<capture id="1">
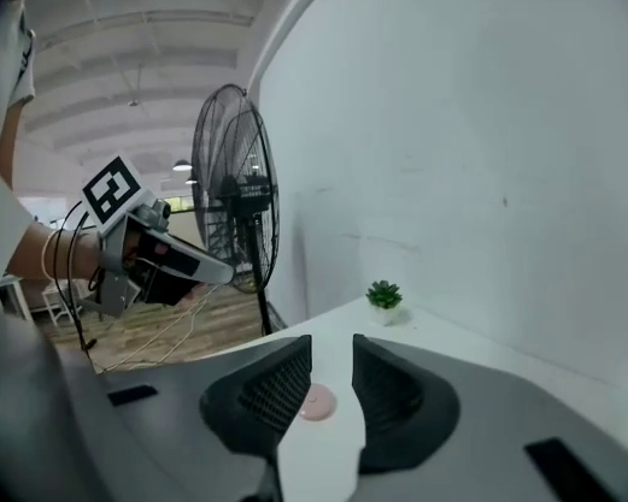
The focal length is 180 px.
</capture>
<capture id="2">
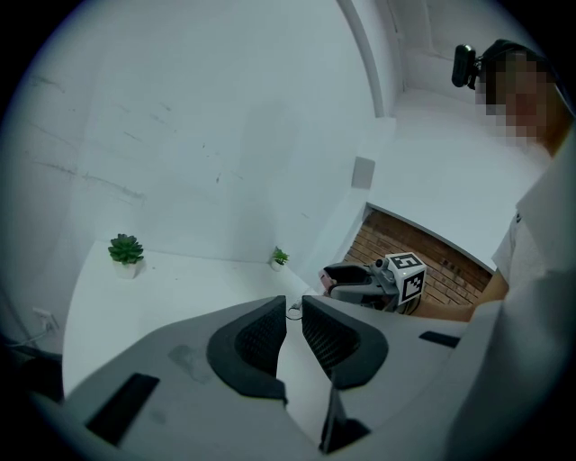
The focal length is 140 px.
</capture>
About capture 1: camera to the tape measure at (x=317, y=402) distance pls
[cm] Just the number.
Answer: 19.9
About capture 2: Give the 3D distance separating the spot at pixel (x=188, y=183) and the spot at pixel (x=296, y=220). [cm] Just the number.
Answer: 49.0
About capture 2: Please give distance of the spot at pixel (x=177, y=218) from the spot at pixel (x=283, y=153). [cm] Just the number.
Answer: 39.3
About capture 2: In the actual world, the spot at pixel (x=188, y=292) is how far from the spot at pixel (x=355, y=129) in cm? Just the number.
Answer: 109.3
